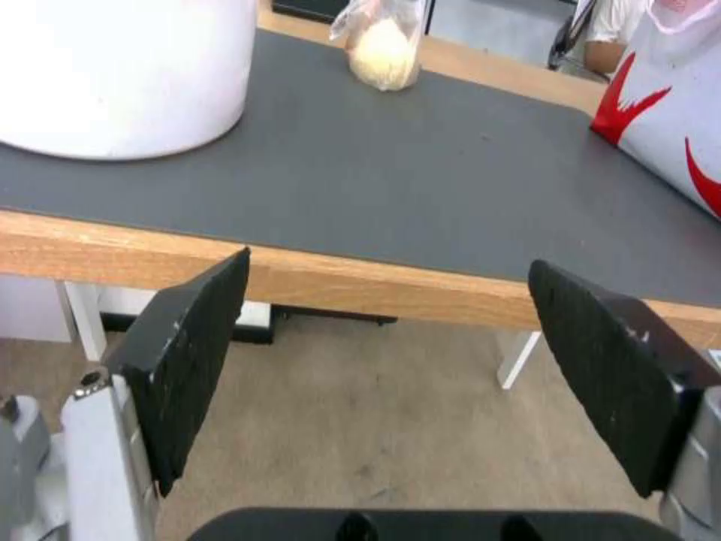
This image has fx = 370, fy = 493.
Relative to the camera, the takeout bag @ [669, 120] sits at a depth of 41.4 centimeters.
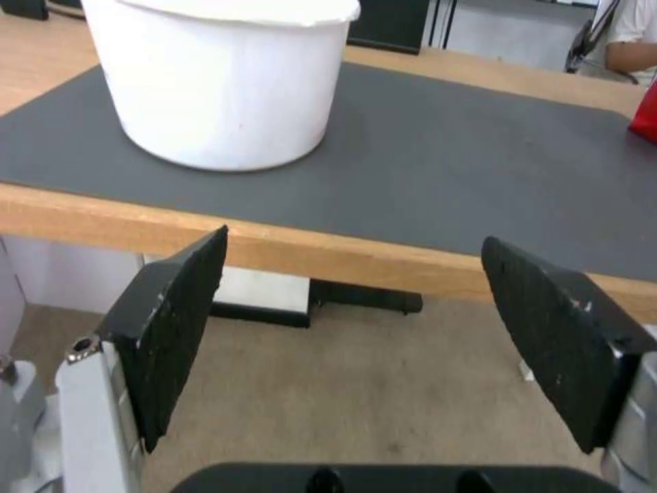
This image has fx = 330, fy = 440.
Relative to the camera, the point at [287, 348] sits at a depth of 116.6 centimeters.
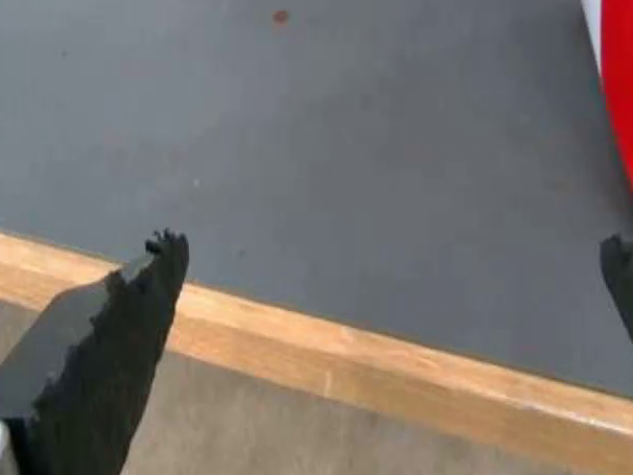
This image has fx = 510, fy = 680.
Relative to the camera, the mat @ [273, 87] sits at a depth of 35.9 centimeters.
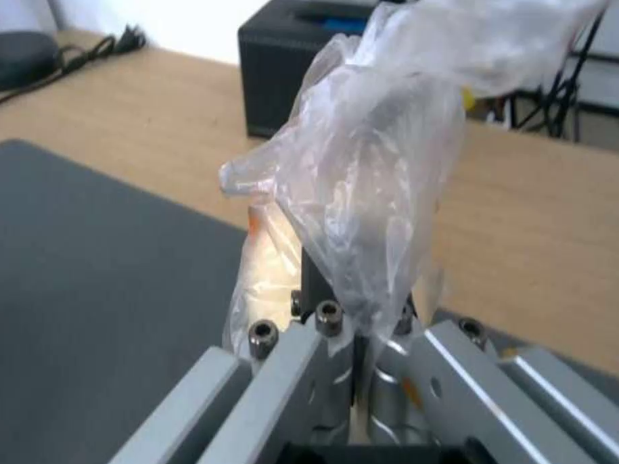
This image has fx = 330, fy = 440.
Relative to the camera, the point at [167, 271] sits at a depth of 28.4 centimeters.
